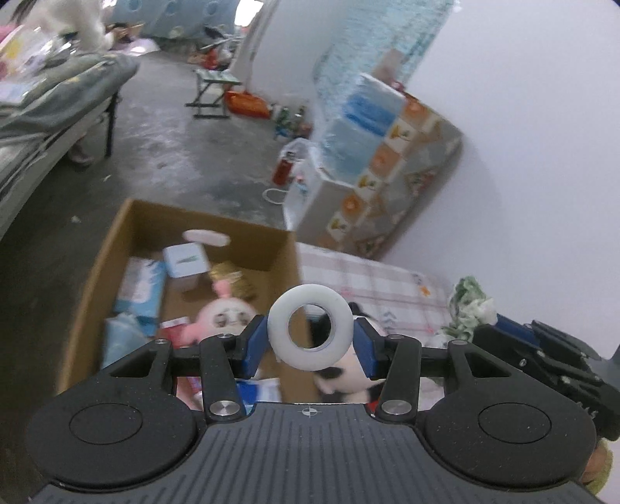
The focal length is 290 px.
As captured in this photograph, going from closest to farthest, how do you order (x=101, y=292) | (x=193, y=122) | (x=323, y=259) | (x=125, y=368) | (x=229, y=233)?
(x=125, y=368)
(x=101, y=292)
(x=229, y=233)
(x=323, y=259)
(x=193, y=122)

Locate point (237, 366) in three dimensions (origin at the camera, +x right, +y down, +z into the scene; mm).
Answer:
(-27, 40, 98)

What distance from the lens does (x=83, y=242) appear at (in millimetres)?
790

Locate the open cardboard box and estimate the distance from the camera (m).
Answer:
(97, 279), 0.292 m

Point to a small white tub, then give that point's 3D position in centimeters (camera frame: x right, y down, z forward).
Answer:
[185,261], at (-18.6, 0.9, 40.5)

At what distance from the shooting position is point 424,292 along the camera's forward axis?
0.688 metres

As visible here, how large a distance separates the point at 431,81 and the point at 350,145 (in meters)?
0.434

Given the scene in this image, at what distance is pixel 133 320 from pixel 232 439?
0.366 metres

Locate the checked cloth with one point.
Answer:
(372, 279)

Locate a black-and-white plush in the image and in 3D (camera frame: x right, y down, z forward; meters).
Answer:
(340, 371), at (0.036, 0.145, 0.343)

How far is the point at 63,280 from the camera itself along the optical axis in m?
0.670

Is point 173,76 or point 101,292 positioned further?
point 173,76

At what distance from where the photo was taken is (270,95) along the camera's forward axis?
215.8 centimetres

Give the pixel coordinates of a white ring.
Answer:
(310,327)

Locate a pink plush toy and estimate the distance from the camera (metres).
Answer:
[223, 316], 0.361 metres

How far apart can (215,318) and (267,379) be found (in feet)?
0.364

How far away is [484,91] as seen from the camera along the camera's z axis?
0.677 m

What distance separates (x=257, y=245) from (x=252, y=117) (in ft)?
6.344

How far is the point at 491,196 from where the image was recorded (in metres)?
0.648

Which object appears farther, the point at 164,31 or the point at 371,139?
the point at 164,31

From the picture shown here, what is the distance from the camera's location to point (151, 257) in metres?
0.444

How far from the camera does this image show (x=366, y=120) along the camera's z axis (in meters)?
0.908

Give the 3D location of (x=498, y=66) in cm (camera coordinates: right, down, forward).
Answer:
(57.6, -58.2, 61.6)
